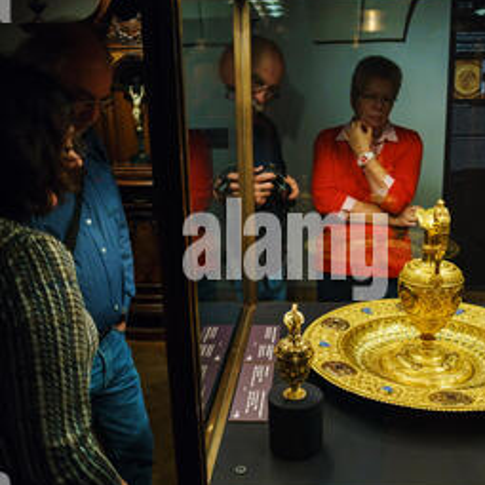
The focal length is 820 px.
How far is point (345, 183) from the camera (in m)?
2.774
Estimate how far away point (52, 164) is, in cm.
172.4
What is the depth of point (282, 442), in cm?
185.9
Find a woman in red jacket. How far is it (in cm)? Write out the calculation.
Pixel: (366, 185)
Opposite edges: (349, 301), (379, 56)
Size in pixels = sqrt((379 - 349)^2 + (301 - 56)^2) = 247 px
Physical size: about 83.3 cm
Depth = focal length * physical size / size in pixels = 820 * 83.3 / 247 = 276.5 cm
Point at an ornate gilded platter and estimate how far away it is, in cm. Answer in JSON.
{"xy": [465, 343], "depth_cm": 241.7}
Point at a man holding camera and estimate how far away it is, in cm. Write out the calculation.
Pixel: (263, 145)
Opposite edges: (253, 37), (272, 299)
Size in pixels = sqrt((272 - 253)^2 + (299 - 37)^2) = 263 px
Physical size: about 91.6 cm
Depth = focal length * physical size / size in pixels = 820 * 91.6 / 263 = 285.6 cm
